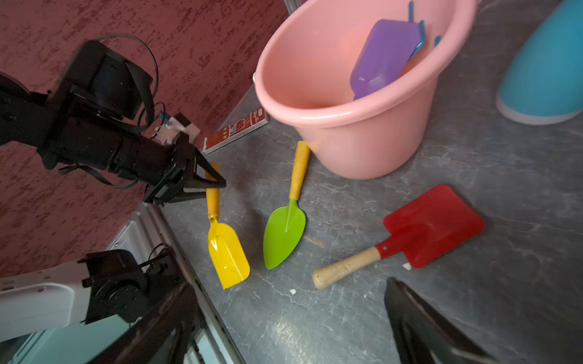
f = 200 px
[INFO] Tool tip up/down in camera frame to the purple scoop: Up.
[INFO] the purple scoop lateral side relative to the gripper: Right.
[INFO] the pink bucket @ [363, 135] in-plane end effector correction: Right 77 millimetres, then up 29 millimetres.
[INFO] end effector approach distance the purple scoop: 233 millimetres.
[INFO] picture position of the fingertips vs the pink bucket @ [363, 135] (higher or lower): Lower.
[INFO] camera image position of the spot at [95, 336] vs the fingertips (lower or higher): Lower.
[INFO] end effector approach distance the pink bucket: 148 millimetres.
